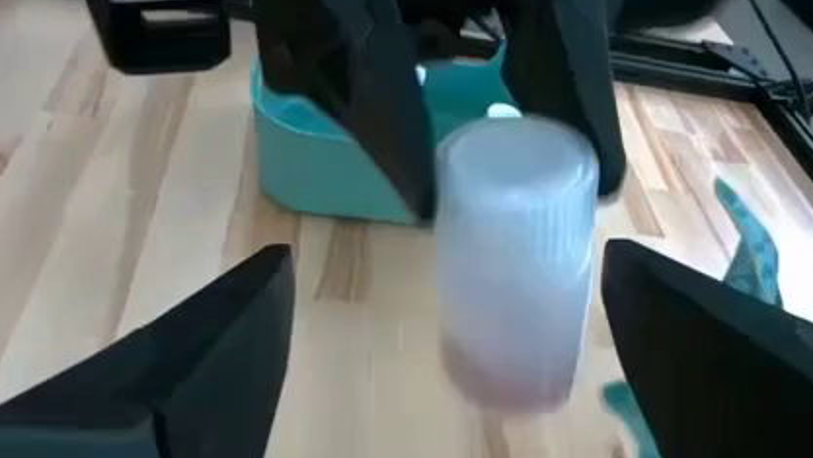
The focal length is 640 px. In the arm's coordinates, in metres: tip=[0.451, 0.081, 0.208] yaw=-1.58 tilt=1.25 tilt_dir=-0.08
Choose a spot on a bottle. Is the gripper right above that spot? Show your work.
Bottle: at (521, 267)
Going straight down, the gripper lands at: (451, 304)
Offset right in the picture ≈ 0.010 m
Offset up in the picture ≈ 0.002 m
Picture right, in the arm's axes = (cos(yaw), sin(yaw)) = (cos(-1.58), sin(-1.58)) = (-0.009, -1.000)
Picture up, in the arm's axes = (-sin(yaw), cos(yaw)) = (1.000, -0.009)
Move = offset right × picture right + offset up × picture up = 0.010 × (-0.009, -1.000) + 0.002 × (1.000, -0.009) = (0.002, -0.010) m
New position = tip + move = (0.451, 0.081) + (0.002, -0.010) = (0.453, 0.071) m
Distance to move = √(0.002² + (-0.010)²) = 0.010 m
Lined up (within 0.02 m)? 0.010 < 0.02, so yes
